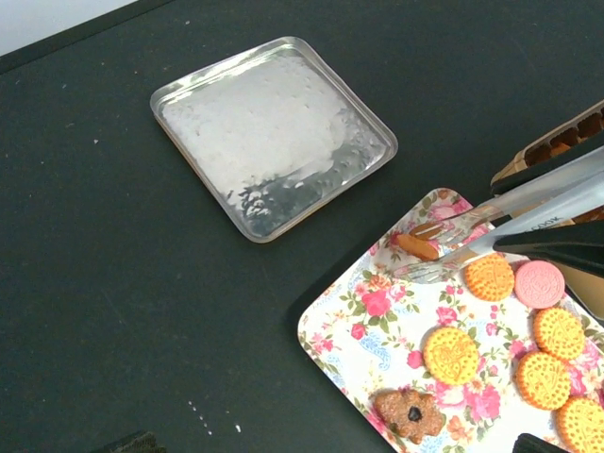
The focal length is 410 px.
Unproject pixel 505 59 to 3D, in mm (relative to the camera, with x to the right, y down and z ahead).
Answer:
(255, -209, 494)

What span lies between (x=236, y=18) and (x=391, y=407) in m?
0.431

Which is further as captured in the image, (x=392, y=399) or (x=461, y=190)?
(x=461, y=190)

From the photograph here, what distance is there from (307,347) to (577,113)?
17.00 inches

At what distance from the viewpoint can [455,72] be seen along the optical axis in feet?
1.563

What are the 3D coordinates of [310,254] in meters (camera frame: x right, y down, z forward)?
(0.009, 0.025, 0.371)

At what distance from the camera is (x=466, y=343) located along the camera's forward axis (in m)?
0.343

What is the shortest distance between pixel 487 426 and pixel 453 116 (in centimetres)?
31.5

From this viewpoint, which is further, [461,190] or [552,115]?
[552,115]

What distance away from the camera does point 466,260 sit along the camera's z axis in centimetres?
27.3

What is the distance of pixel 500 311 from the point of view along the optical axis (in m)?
0.364

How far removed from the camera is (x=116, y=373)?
0.319 meters

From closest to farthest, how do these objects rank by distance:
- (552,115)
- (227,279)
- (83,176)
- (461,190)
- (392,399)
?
(392,399) → (227,279) → (83,176) → (461,190) → (552,115)

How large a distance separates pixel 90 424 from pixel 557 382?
0.372m

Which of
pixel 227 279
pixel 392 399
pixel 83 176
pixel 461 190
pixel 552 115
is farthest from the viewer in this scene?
pixel 552 115

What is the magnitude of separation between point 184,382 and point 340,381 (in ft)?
0.394

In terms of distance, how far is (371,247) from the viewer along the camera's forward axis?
0.362 meters

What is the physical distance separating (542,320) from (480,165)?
0.170 meters

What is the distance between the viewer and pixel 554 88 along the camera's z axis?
485 millimetres

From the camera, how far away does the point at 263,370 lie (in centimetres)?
33.0

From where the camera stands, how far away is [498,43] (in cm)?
50.4

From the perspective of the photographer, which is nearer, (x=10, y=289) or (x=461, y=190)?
(x=10, y=289)

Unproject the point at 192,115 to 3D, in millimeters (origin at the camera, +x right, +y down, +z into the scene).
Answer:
(-105, -108, 410)
